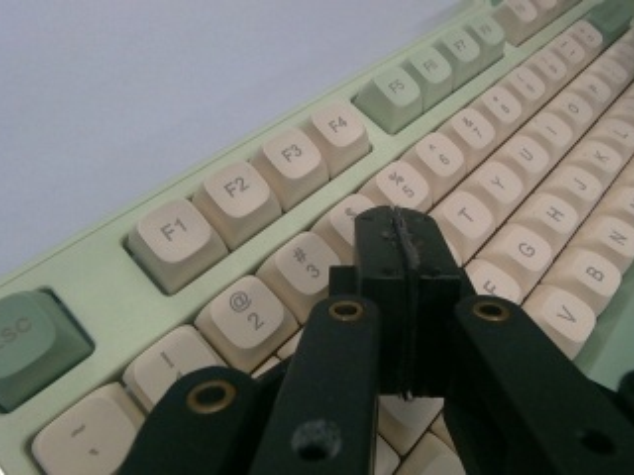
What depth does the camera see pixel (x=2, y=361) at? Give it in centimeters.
9 cm.
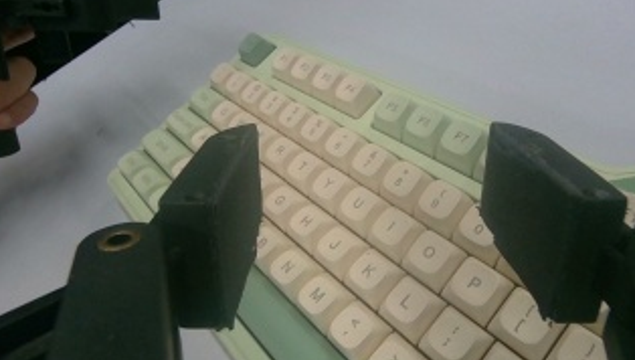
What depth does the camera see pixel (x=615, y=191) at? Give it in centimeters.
7 cm.
